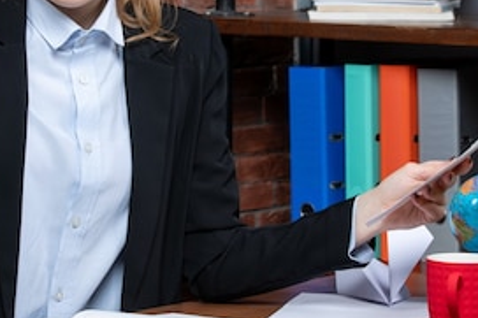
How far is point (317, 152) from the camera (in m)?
3.598
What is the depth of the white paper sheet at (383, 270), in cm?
214.1
